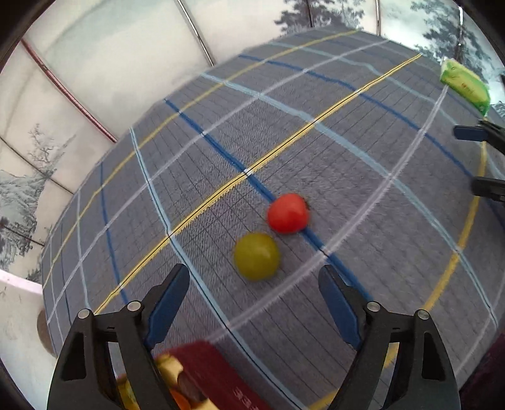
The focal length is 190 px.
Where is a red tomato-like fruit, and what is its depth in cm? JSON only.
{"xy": [288, 213], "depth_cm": 14.3}
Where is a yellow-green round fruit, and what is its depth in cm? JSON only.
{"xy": [256, 256], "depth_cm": 13.2}
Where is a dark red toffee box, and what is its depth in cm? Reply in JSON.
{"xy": [218, 375], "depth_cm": 10.6}
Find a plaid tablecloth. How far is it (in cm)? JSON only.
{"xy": [316, 151], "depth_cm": 18.9}
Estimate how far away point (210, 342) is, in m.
0.14
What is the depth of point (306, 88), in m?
0.24
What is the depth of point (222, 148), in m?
0.23
